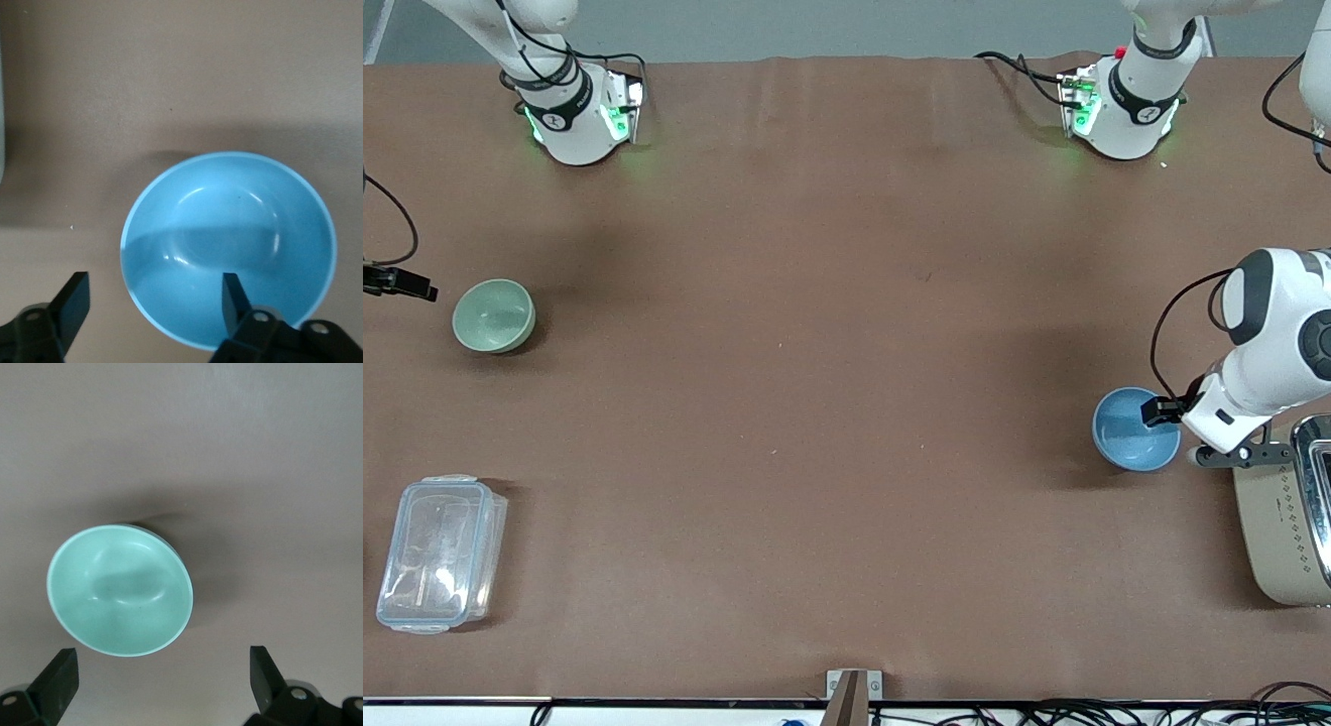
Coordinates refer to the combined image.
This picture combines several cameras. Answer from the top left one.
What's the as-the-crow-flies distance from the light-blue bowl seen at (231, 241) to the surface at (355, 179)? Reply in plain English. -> Roughly 10.8 cm in a straight line.
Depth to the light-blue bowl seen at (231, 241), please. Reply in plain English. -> The light-blue bowl seen at (231, 241) sits about 22.5 cm away.
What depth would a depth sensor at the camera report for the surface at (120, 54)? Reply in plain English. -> 21.1 cm.
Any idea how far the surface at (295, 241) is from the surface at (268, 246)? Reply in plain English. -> 2.1 cm or so.
